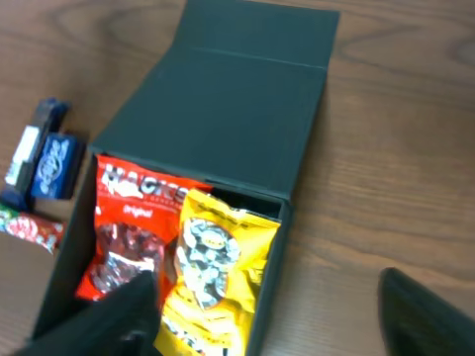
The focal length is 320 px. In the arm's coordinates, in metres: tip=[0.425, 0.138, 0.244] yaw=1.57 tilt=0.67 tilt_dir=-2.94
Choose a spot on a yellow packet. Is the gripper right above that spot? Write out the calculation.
Yellow packet: at (214, 267)
Spot straight below the gripper: (301, 262)
Offset right in the image ≈ -0.074 m
Offset up in the image ≈ -0.003 m
Image right, in the arm's axes = (cos(yaw), sin(yaw)) = (cos(1.57), sin(1.57)) = (0.001, 1.000)
Image up, in the arm's axes = (-sin(yaw), cos(yaw)) = (-1.000, 0.001)
Move = offset right × image right + offset up × image up = -0.074 × (0.001, 1.000) + (-0.003) × (-1.000, 0.001) = (0.003, -0.074) m
Target = tip + move = (0.425, 0.138) + (0.003, -0.074) = (0.428, 0.064) m
Distance to move = √(0.003² + (-0.074)²) = 0.074 m
Lined up (within 0.02 m)? 0.074 ≥ 0.02, so no
